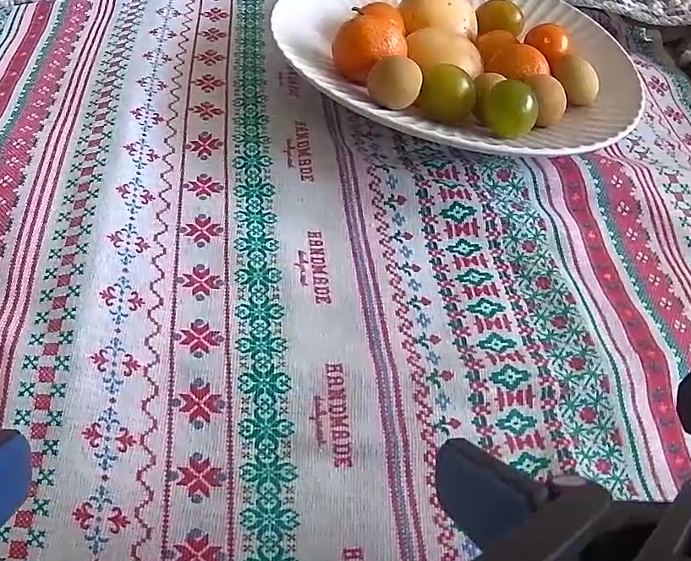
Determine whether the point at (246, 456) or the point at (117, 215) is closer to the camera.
the point at (246, 456)
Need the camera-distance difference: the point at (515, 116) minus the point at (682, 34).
about -6 in
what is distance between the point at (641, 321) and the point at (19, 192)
about 11 in
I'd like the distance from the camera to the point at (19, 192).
about 10 in
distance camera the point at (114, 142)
about 11 in
